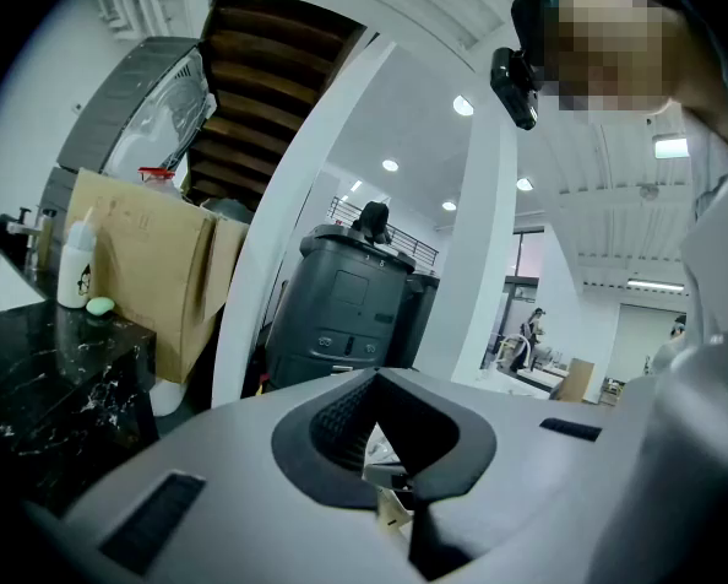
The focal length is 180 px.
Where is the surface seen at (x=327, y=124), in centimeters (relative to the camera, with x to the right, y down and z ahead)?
(-15.4, -66.4, 57.3)

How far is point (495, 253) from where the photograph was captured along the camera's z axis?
71.6cm

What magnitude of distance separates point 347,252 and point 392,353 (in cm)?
81.5

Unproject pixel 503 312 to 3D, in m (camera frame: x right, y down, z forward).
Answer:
(4.610, 0.732, 5.250)

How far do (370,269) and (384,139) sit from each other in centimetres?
550.0

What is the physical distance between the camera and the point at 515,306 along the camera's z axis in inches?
191.56

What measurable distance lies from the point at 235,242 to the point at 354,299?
0.507m

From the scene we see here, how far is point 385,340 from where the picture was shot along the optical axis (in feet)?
3.058

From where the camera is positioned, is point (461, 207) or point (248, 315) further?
point (461, 207)

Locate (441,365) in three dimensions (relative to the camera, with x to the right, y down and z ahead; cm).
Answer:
(34.5, 33.2, 76.7)

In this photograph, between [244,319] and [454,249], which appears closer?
[244,319]

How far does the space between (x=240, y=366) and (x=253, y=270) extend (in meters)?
0.348

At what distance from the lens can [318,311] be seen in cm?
76.3

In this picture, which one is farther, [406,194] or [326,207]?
[406,194]

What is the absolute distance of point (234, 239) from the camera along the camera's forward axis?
0.479 m

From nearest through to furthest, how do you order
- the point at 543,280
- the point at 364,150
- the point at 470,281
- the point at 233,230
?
the point at 233,230 < the point at 470,281 < the point at 543,280 < the point at 364,150

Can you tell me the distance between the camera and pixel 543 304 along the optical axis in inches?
154.44

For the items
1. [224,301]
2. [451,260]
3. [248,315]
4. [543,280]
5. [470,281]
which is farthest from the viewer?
[543,280]

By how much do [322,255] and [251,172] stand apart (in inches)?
70.01

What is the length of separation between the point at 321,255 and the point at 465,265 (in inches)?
25.78

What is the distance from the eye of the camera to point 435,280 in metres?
1.164

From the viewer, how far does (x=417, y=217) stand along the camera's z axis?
23.773 feet

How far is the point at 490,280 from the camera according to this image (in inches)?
28.39
